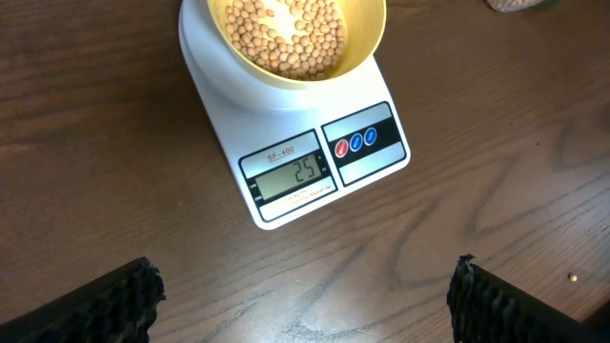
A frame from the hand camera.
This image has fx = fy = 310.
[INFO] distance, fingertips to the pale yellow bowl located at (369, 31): 19 cm
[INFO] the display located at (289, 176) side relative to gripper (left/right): left
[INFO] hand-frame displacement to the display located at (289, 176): left: 1 cm, then down: 4 cm, then forward: 15 cm
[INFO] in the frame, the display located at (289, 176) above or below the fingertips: above
